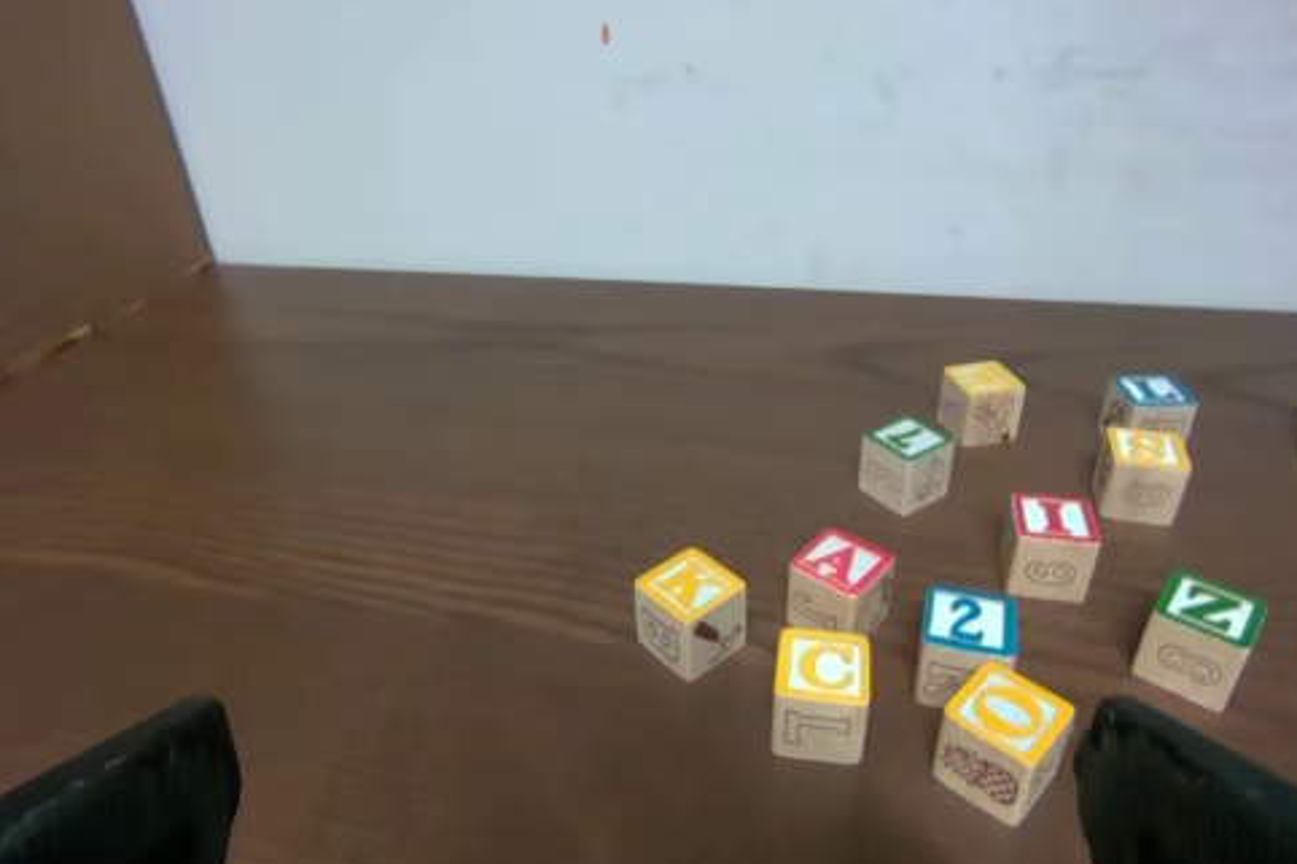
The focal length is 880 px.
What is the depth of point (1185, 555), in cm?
36.1
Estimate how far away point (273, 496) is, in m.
0.431
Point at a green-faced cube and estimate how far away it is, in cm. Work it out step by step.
Location: (1209, 617)
Edge pixels: (1174, 692), (1223, 585)
Span in pixels = sqrt((1223 - 1174)^2 + (692 - 585)^2) = 118 px
Real span ≈ 4.1 cm
Distance from the camera = focal length * real span / span in pixels = 880 * 4.1 / 118 = 30.6 cm
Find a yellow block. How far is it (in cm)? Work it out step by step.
Location: (819, 663)
Edge pixels: (777, 662), (868, 671)
Span in pixels = sqrt((868 - 777)^2 + (671 - 662)^2) = 91 px
Real span ≈ 2.9 cm
Distance from the camera = focal length * real span / span in pixels = 880 * 2.9 / 91 = 28.0 cm
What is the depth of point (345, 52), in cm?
60.6
